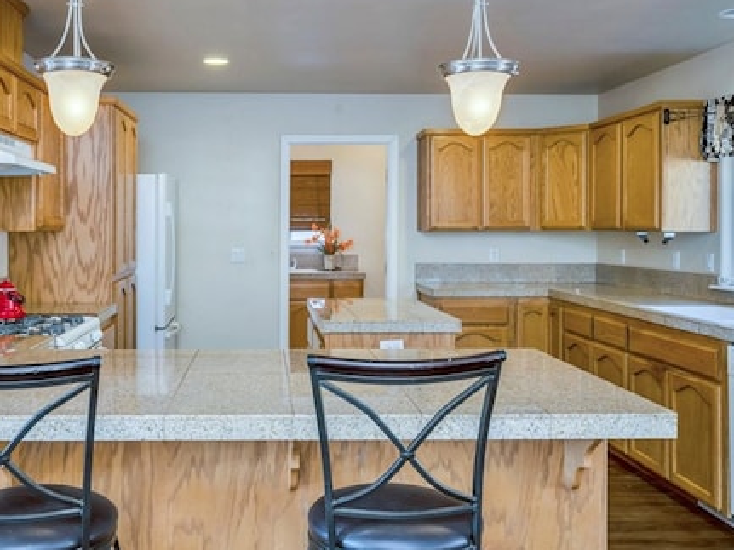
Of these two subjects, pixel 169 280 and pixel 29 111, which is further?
pixel 169 280

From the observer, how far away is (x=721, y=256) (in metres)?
4.36

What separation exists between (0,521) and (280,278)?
4.21 m

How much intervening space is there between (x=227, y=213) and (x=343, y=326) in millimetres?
2570

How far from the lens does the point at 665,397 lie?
12.5 feet

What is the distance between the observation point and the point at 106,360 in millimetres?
2228

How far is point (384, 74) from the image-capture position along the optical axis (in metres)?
4.88

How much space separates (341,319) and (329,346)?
0.50 ft

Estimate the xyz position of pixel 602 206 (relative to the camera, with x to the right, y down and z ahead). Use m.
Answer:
(1.61, -0.47, 5.13)

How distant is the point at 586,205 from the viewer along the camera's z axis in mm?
5325

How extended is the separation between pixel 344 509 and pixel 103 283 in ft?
9.20

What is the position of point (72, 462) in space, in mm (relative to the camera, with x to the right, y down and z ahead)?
(-768, 489, 1814)

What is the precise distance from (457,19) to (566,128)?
1933 mm

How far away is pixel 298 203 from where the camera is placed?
7888 mm

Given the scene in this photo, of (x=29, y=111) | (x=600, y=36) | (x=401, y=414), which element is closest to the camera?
(x=401, y=414)

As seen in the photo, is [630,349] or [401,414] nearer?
[401,414]

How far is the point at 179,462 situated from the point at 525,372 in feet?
3.38

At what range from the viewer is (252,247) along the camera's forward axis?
5.60 m

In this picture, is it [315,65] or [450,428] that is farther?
[315,65]

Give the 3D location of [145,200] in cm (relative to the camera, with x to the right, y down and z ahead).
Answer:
(-142, -48, 447)

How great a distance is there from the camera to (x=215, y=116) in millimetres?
5491

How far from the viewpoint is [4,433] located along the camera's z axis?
1.56 meters

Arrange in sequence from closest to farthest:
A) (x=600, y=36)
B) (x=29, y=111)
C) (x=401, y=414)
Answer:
(x=401, y=414) → (x=29, y=111) → (x=600, y=36)
